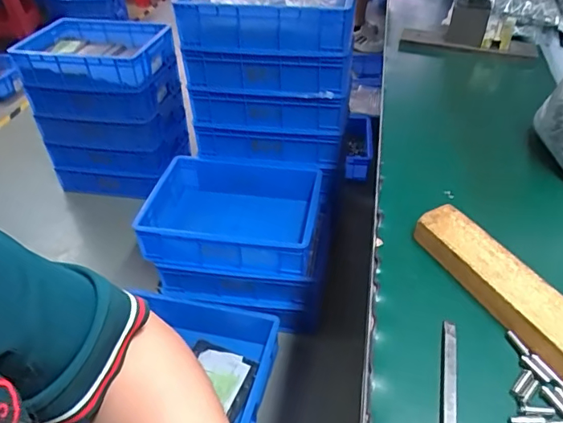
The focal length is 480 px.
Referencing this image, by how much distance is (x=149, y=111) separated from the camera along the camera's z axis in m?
1.47

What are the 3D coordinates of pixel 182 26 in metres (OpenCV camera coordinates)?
(-0.226, -0.425, 1.092)

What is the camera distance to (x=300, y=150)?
4.092 feet

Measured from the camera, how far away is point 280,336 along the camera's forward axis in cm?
121.8

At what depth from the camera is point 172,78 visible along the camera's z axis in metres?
1.57

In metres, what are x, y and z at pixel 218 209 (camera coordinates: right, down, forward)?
(-0.168, -0.006, 1.295)

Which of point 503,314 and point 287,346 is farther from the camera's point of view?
point 287,346

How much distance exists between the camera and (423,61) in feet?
2.52

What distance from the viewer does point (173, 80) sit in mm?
1583

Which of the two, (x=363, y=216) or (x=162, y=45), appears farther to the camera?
(x=363, y=216)

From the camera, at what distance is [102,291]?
0.30 m

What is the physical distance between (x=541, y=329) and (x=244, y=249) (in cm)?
79.8

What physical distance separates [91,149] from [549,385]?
152.1 cm

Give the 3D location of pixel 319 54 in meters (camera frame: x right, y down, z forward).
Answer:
(0.086, -0.358, 1.078)

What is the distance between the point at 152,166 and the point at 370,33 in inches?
67.19

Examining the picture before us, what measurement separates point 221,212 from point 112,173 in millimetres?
537

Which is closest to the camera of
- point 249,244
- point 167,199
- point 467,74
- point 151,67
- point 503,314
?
point 503,314

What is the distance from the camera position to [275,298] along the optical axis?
1.16 m

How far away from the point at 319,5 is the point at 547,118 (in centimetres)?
70.5

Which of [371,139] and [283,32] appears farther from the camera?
[371,139]

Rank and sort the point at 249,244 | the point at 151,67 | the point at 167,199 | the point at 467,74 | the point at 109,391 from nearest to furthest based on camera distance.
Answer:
the point at 109,391
the point at 467,74
the point at 249,244
the point at 167,199
the point at 151,67

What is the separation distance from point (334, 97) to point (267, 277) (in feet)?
1.48

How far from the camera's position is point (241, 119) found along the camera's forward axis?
4.001 feet
